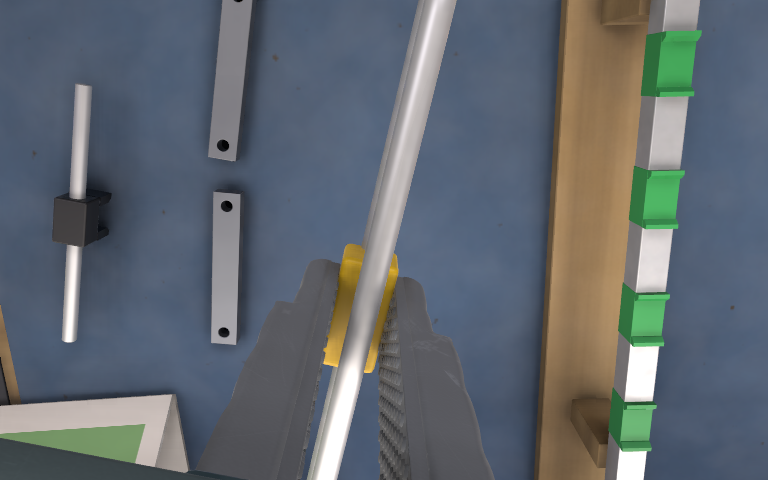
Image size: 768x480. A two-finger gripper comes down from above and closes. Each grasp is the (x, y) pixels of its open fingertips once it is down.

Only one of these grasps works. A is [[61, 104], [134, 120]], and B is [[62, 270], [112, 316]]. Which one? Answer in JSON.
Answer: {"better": "B", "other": "off_balance"}

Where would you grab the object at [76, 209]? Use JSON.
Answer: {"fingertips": [[35, 207], [140, 242]]}

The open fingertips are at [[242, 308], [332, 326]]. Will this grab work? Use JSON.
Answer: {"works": false, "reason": "finger_hits_object"}

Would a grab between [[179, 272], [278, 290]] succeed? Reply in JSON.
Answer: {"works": true}

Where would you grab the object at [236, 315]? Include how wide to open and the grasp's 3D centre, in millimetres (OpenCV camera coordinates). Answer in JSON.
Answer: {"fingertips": [[197, 264], [261, 269]], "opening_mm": 39, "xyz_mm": [-95, 17, 350]}

